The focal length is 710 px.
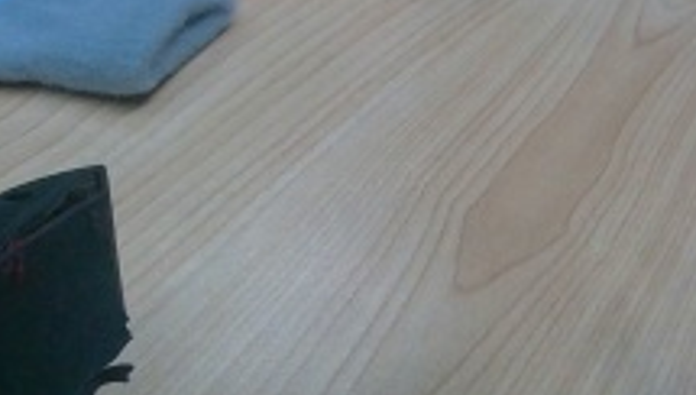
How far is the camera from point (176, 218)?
0.17 meters

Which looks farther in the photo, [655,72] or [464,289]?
[655,72]

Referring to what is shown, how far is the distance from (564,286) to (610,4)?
139 mm

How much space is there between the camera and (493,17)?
239 mm

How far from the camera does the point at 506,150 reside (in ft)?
0.62

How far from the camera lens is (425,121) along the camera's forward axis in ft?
0.65

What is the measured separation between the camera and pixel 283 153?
0.19m

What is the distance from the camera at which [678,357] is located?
14.4 cm

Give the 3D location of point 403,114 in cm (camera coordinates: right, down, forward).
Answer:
(1.6, -2.4, 19.9)

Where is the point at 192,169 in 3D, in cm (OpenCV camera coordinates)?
(-3.9, -0.7, 18.1)

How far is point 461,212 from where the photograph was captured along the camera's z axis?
6.78 inches

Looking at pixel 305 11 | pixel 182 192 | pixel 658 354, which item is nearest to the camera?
pixel 658 354

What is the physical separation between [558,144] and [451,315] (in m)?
0.07

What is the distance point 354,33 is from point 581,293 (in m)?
0.12

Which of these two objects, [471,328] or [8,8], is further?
[8,8]

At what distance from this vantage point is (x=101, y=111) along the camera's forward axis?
0.20 metres

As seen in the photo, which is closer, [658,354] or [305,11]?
[658,354]

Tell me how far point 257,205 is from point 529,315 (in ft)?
0.23

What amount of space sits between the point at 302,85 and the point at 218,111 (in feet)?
0.09

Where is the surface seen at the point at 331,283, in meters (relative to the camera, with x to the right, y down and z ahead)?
(-0.003, 0.019, 0.156)

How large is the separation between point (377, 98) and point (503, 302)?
77mm

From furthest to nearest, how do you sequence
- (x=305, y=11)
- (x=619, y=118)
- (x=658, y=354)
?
(x=305, y=11) > (x=619, y=118) > (x=658, y=354)

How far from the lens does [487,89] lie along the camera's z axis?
20.9 cm
